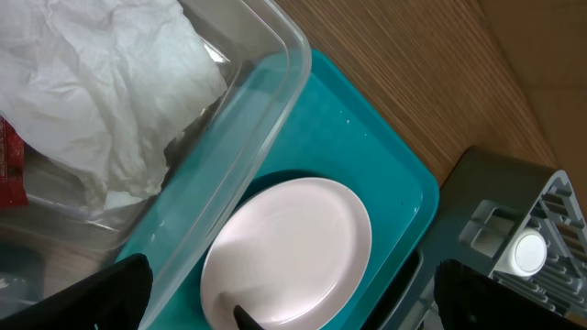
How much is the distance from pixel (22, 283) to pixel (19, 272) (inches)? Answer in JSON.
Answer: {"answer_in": 0.4}
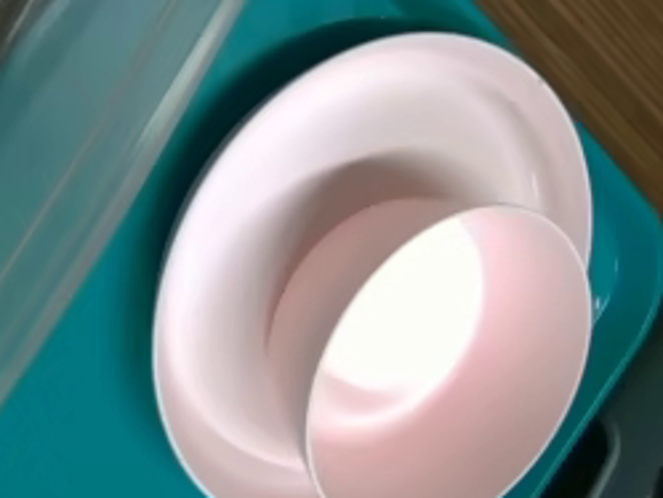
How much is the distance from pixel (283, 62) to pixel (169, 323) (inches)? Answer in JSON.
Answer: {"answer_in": 3.6}
